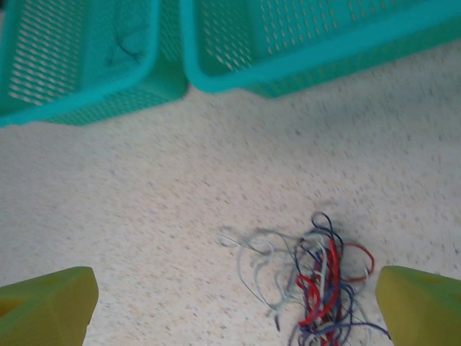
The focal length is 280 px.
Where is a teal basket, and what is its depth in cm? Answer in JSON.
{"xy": [272, 48], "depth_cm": 31.5}
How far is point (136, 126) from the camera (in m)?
0.384
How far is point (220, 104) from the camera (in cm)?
33.5
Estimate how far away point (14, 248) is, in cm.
43.9
